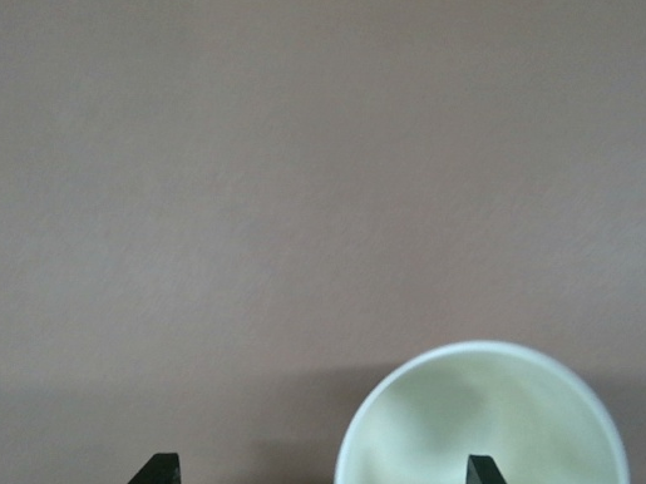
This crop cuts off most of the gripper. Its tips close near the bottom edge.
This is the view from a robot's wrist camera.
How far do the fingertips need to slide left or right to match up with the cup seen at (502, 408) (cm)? right: 7.3 cm
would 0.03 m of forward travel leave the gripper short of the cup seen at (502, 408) yes
